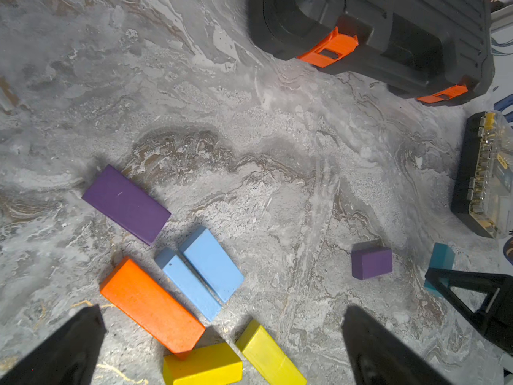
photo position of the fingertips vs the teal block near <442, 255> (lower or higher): lower
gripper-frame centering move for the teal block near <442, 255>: right by 30.7 centimeters, down by 16.2 centimeters
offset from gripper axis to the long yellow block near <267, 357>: right by 4.3 centimeters, down by 16.5 centimeters
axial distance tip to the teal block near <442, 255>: 20.9 centimeters
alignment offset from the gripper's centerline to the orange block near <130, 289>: left by 6.8 centimeters, down by 6.6 centimeters
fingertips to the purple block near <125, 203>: 12.3 centimeters
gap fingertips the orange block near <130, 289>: 12.0 centimeters
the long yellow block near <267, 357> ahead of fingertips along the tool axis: 8.3 centimeters
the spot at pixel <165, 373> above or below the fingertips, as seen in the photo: below
